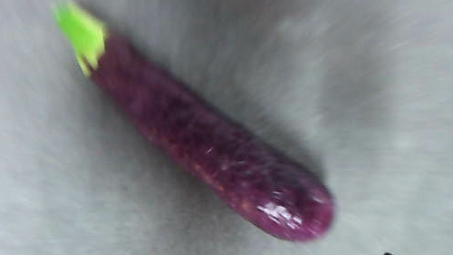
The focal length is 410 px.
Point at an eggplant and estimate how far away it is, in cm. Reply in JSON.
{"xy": [213, 153], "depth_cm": 21.5}
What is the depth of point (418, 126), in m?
0.264
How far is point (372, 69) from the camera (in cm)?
26.0
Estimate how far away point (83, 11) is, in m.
0.236
